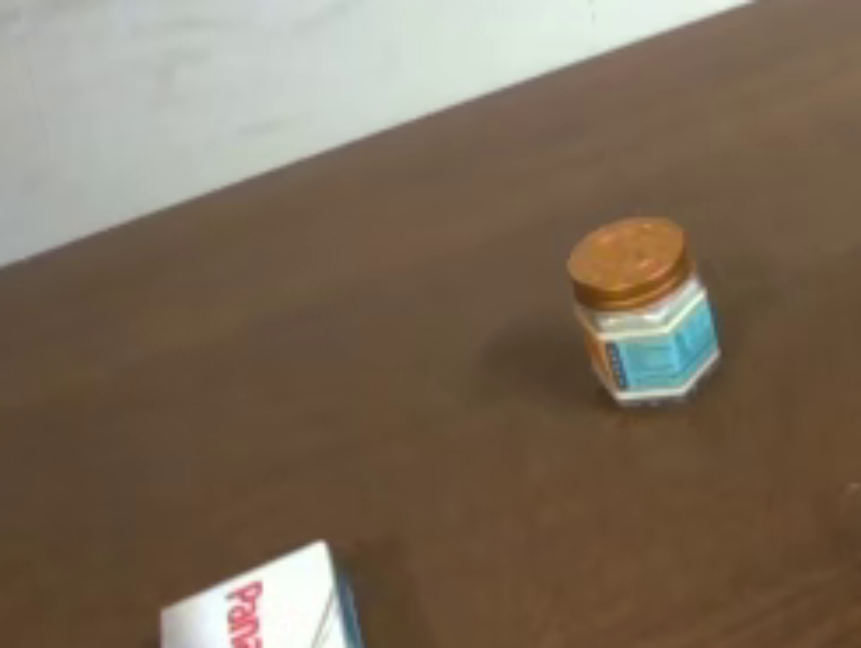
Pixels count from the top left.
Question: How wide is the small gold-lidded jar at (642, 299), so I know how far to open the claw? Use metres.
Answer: About 0.040 metres.

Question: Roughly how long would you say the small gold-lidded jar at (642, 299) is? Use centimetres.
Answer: About 6.1 centimetres.

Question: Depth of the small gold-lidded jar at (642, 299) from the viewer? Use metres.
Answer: About 0.360 metres.

